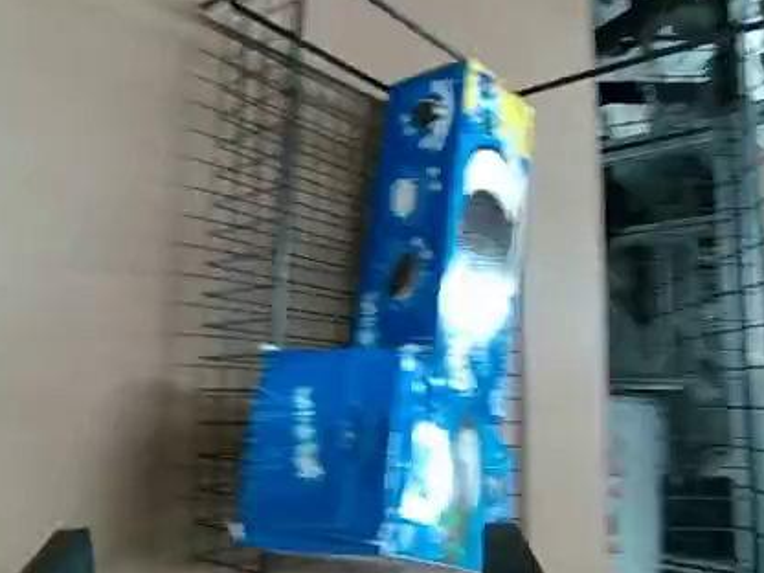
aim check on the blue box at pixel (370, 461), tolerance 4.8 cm Yes
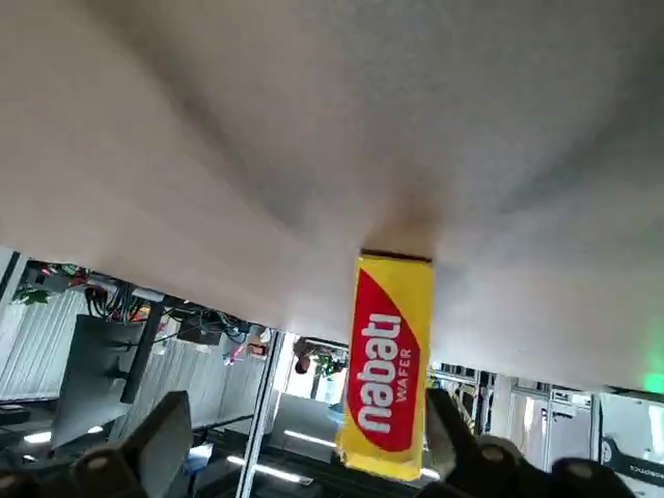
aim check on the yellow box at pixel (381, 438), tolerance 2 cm No
